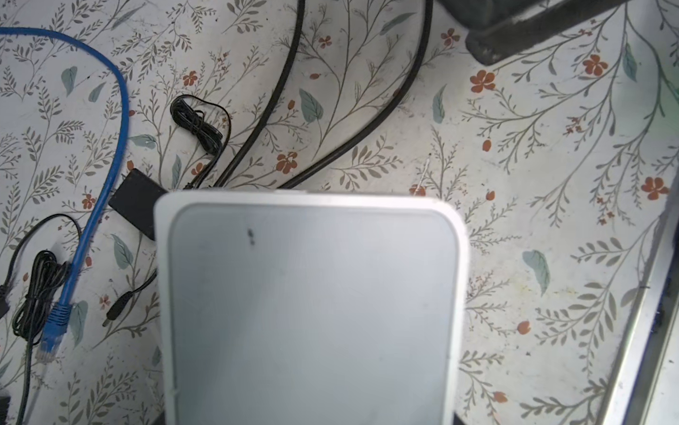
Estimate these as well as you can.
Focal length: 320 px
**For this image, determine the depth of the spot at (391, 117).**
26.6cm

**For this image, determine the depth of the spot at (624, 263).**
22.7cm

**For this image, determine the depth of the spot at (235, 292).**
6.9cm

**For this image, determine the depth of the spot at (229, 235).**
6.8cm

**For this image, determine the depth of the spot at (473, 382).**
21.0cm

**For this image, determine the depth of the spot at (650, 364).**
21.1cm

